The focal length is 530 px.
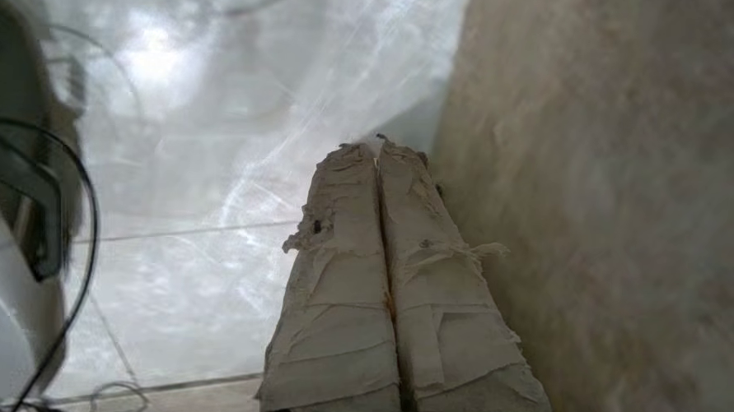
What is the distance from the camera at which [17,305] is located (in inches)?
20.43

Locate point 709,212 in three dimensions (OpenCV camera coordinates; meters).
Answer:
(0.204, 0.004, 0.329)

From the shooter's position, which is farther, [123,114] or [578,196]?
[123,114]

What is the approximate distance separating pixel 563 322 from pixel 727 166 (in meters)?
0.234

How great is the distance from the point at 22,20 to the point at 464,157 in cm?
53.5

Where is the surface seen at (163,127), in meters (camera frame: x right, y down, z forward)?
(-0.277, -0.107, 0.702)

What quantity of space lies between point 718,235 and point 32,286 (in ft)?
1.961

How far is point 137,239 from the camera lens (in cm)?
85.5

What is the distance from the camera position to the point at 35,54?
0.564 meters

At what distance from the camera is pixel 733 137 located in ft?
1.008

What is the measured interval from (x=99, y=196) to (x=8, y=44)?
0.306 metres

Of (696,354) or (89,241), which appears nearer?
(696,354)

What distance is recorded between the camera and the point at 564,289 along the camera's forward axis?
0.496 metres

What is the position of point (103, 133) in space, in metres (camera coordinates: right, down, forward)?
(-0.349, -0.096, 0.676)

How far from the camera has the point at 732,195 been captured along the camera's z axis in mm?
312

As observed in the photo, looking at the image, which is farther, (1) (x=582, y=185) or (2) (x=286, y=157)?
(2) (x=286, y=157)

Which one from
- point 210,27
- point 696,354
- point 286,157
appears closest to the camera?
point 696,354

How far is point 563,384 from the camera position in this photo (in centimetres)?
51.7

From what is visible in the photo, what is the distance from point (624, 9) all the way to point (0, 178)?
0.533 meters

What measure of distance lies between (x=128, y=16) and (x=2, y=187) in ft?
0.733

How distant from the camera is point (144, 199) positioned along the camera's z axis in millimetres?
796

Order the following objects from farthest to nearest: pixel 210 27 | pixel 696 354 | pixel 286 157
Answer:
pixel 286 157 → pixel 210 27 → pixel 696 354

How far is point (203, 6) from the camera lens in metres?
0.565
